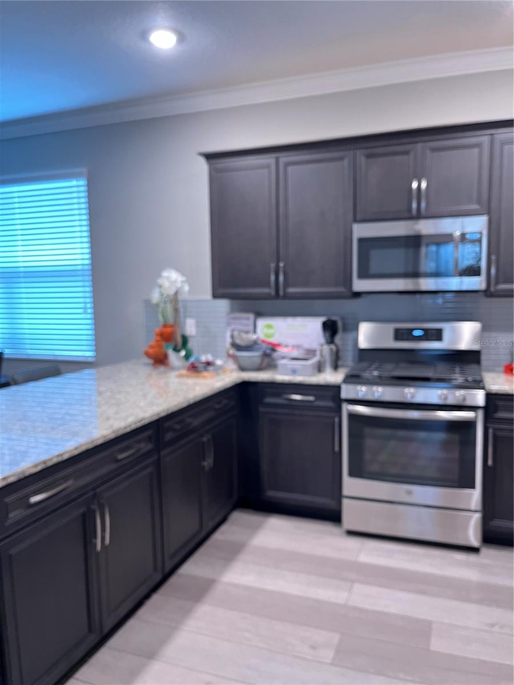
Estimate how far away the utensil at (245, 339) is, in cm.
352.9
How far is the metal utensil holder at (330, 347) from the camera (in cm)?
337.9
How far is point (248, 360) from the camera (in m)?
3.433
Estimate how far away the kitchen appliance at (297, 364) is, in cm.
334.4
